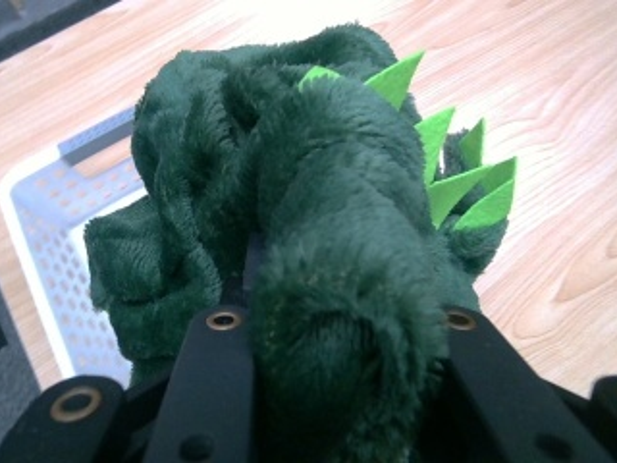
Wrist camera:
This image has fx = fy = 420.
1. The basket seen at (47, 240) — depth?
28.1 cm
2. how far away is the spot at pixel (122, 172) from the camera in this shot
31.4 cm
3. Work out how far the spot at pixel (515, 35) is from the camera's viewpoint.
40.3 cm
4. Depth estimate for the spot at pixel (571, 315), please.
31.5 cm
5. what depth is the spot at pixel (540, 161) at
35.8 cm
6. Which sits in front relative to the camera, the spot at pixel (45, 205) or the spot at pixel (560, 31)?
the spot at pixel (45, 205)
